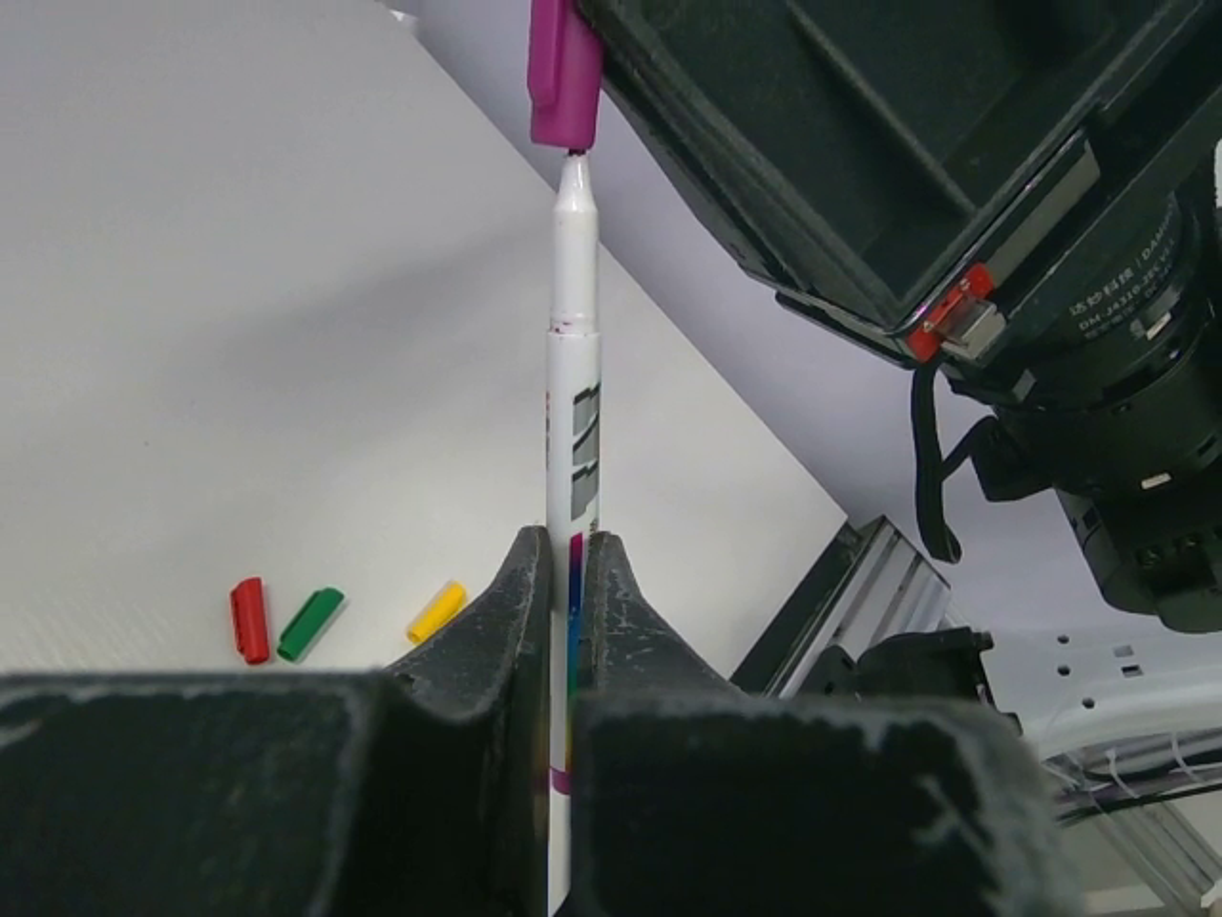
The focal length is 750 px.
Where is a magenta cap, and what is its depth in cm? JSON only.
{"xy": [566, 48], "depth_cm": 11.5}
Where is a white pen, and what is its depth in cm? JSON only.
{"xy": [575, 348], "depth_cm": 13.0}
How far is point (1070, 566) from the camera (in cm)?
65.0
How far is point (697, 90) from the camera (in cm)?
11.5
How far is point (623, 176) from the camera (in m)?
0.731
